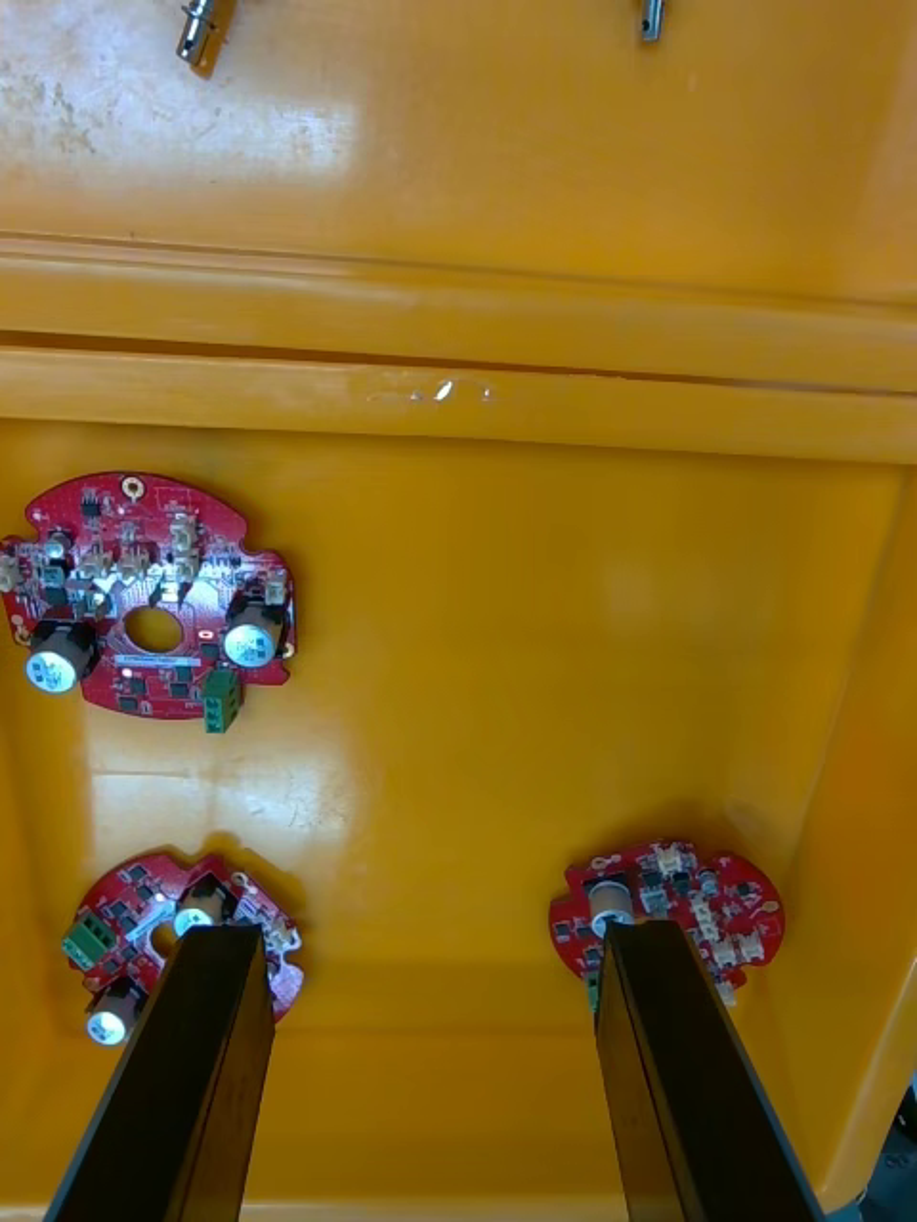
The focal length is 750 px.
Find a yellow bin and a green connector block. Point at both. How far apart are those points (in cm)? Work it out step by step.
Yellow bin: at (572, 434), depth ≈ 16.7 cm
Green connector block: at (220, 694), depth ≈ 24.1 cm
Gap across the image ≈ 12.1 cm
Depth gap = 24.1 − 16.7 = 7.4 cm
Distance = √(gap across the image² + depth gap²) = √(12.1² + 7.4²) = 14.2 cm
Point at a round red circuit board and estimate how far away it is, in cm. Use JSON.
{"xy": [128, 905], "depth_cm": 28.7}
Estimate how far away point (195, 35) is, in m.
0.183
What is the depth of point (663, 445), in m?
0.169
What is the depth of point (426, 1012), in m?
0.322
